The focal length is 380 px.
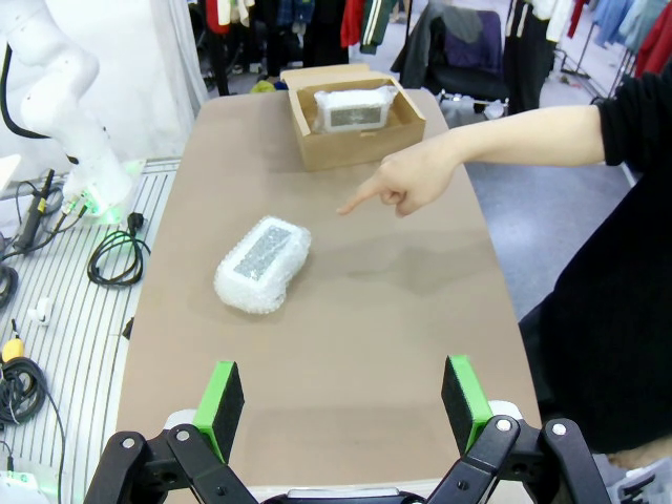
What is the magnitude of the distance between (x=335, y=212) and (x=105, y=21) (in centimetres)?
159.7

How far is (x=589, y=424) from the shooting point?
508 mm

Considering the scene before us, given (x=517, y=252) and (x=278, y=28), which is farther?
(x=517, y=252)

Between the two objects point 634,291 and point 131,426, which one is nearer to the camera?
point 634,291

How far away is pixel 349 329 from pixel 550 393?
42.2 centimetres

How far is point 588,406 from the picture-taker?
501mm

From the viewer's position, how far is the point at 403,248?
2.046ft

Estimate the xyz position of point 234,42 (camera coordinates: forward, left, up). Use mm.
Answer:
(2448, 756, 1601)

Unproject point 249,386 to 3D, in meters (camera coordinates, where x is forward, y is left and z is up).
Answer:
(0.489, 0.118, -0.171)

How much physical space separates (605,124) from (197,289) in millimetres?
651

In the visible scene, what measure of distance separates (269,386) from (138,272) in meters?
0.45

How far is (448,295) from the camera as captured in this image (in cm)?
57.2

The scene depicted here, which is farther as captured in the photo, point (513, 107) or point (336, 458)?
point (513, 107)

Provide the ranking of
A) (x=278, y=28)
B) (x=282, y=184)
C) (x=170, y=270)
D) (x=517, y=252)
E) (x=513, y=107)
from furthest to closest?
(x=513, y=107)
(x=517, y=252)
(x=278, y=28)
(x=282, y=184)
(x=170, y=270)

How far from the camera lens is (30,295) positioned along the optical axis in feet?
2.33

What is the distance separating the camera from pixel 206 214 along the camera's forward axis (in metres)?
0.67

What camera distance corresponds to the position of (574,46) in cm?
347.8

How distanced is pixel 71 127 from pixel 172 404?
615 millimetres

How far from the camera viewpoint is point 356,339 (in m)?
0.53

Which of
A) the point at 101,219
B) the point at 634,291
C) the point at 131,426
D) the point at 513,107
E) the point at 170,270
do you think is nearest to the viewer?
the point at 634,291

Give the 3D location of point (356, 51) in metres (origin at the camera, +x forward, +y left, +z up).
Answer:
(2.657, -0.149, 1.598)

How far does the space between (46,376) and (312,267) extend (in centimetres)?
60.6

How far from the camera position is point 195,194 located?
27.55 inches
